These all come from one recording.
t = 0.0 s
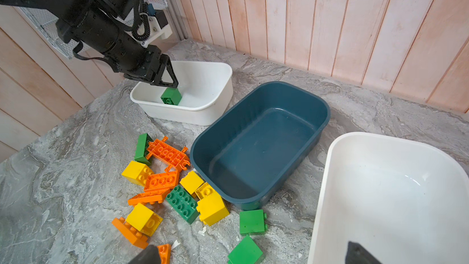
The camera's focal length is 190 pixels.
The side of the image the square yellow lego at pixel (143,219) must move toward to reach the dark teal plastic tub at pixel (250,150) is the right.
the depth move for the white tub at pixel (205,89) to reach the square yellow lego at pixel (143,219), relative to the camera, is closer
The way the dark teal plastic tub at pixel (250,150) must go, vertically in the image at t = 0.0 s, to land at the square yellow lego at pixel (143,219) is down.
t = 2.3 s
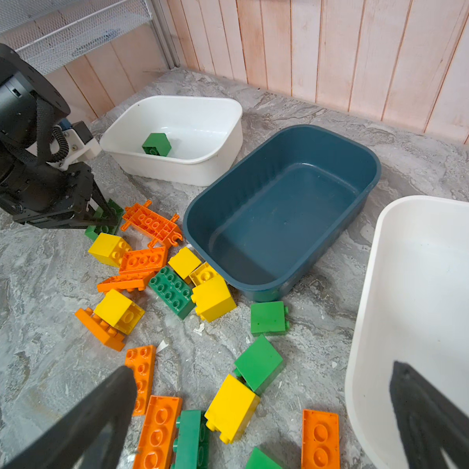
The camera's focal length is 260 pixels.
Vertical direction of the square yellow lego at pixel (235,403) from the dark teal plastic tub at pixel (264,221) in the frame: down
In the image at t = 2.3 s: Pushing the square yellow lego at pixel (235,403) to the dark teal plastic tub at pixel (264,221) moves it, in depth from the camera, farther
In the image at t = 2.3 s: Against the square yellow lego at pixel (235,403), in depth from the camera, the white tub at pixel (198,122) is farther.
